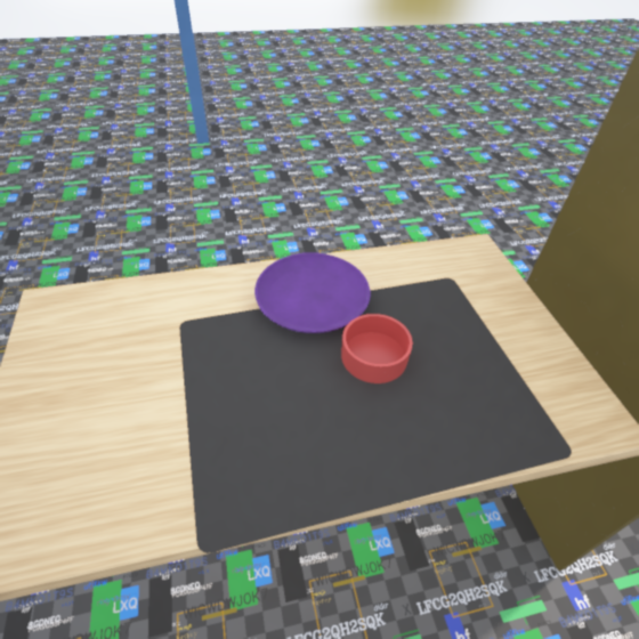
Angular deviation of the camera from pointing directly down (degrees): 43
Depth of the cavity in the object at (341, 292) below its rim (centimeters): 1.8
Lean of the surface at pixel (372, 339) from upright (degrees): 90
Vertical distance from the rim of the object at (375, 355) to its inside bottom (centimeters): 3.8
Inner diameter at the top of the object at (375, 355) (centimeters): 9.8
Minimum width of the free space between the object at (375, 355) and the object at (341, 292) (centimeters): 1.2
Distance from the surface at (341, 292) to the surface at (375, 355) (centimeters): 15.4
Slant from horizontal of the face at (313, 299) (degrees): 0
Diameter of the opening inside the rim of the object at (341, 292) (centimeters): 19.5
